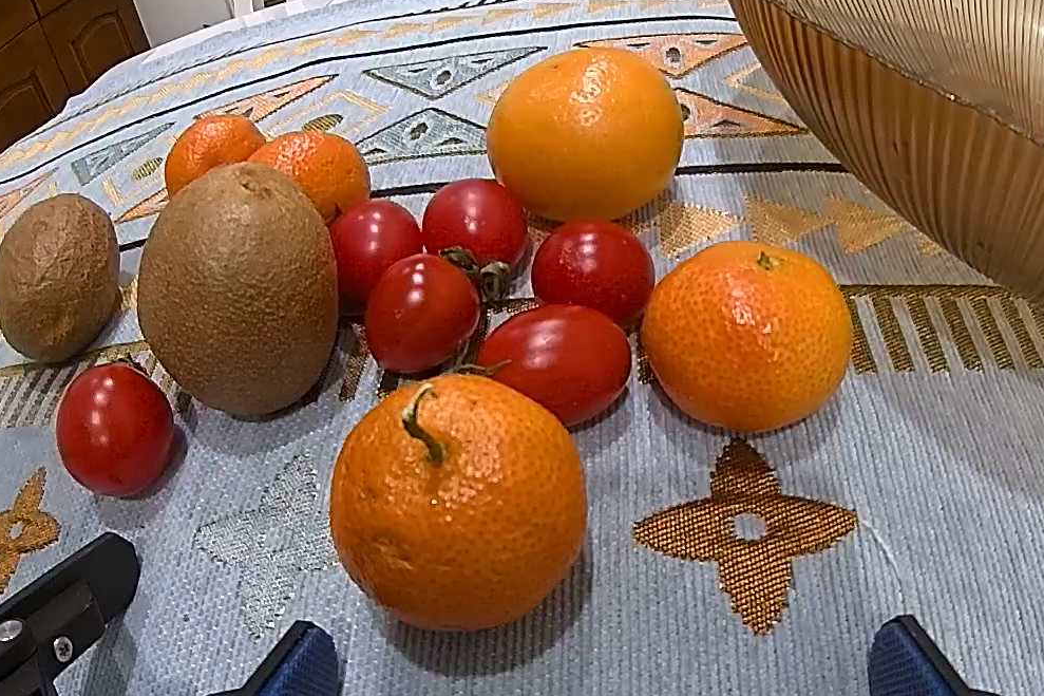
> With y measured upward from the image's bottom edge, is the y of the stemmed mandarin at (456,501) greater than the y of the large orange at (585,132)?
no
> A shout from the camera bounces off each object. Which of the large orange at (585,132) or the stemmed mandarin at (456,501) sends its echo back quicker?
the stemmed mandarin
